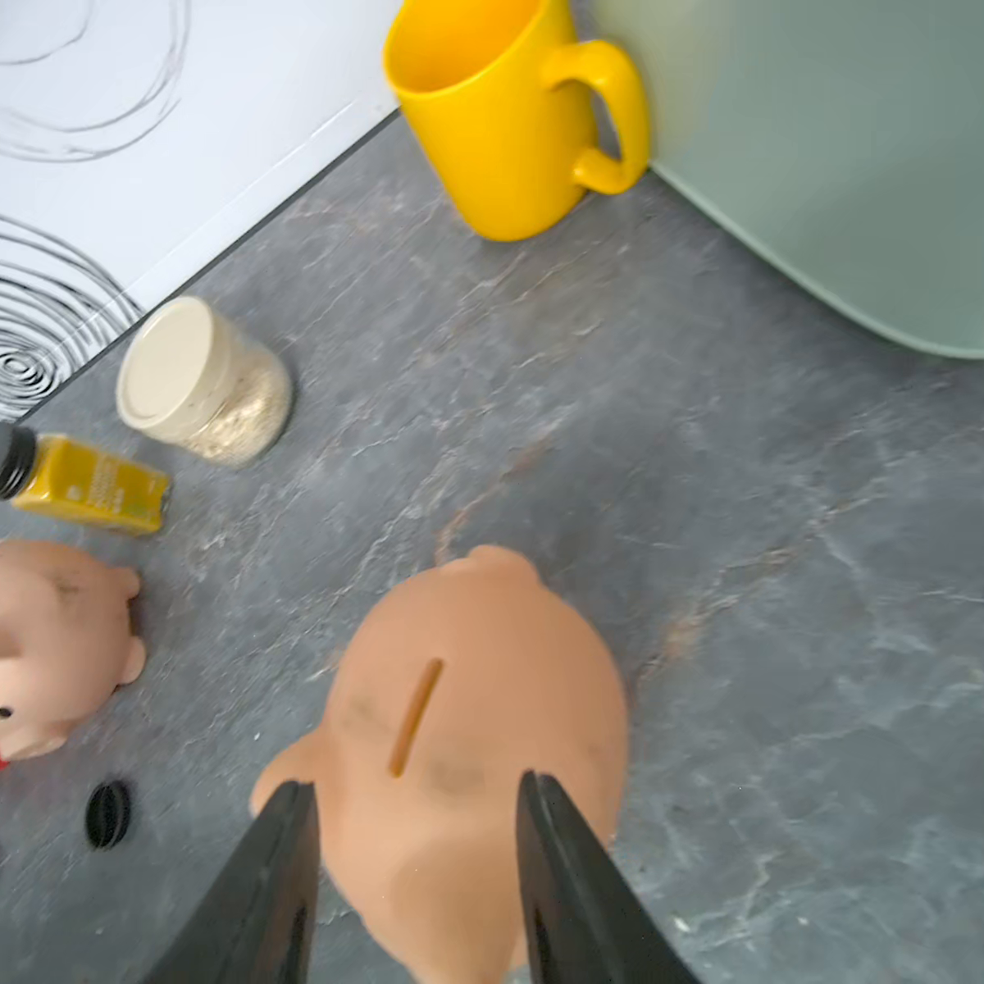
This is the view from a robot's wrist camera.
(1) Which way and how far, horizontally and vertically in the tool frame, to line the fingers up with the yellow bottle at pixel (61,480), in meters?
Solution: 0.215 m to the left; 0.055 m down
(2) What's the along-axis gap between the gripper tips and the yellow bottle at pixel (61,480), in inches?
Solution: approx. 9.3 in
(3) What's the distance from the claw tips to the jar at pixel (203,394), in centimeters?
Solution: approx. 25.7 cm
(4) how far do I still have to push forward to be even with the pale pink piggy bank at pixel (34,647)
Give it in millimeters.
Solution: approx. 169 mm
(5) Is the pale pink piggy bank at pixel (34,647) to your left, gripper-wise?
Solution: yes
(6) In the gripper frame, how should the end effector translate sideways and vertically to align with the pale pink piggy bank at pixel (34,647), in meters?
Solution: 0.209 m to the left; 0.118 m down
